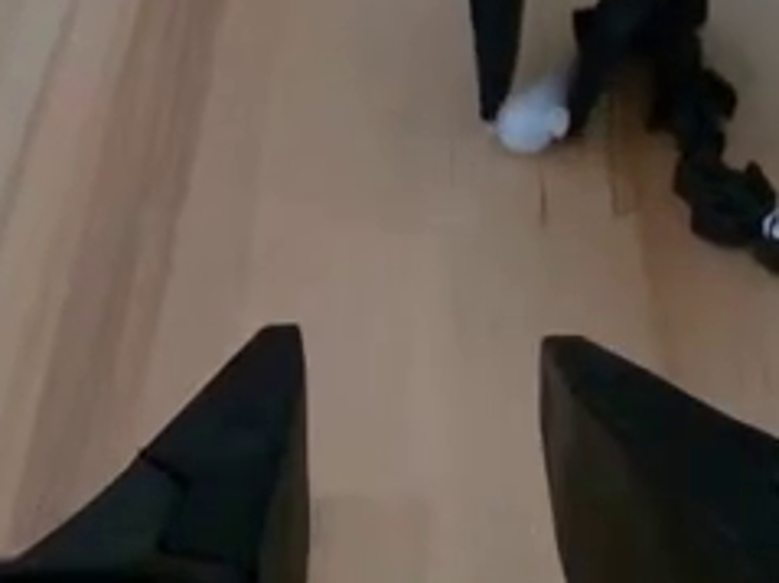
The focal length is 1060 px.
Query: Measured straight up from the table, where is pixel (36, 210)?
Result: 0.000 m
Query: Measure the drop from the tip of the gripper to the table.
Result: 0.100 m
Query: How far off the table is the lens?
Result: 0.199 m
